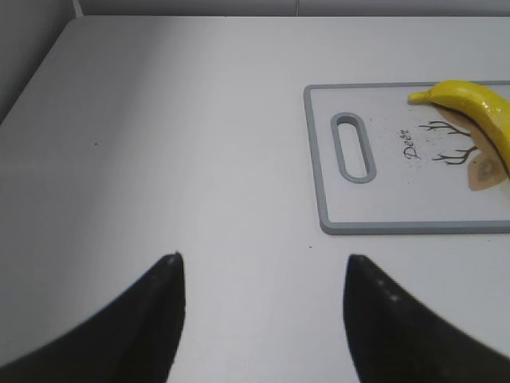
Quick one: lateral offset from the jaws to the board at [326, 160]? Roughly 7.4 cm right for the board at [326, 160].
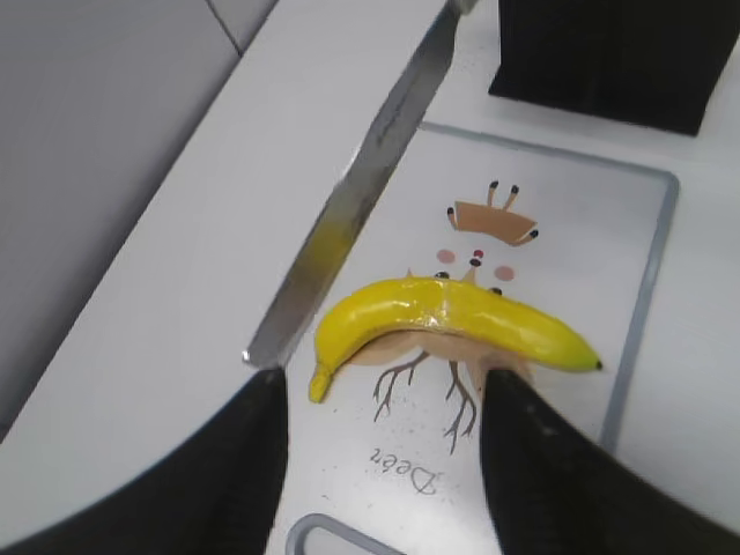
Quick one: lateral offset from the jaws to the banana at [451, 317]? Roughly 4.6 cm right for the banana at [451, 317].
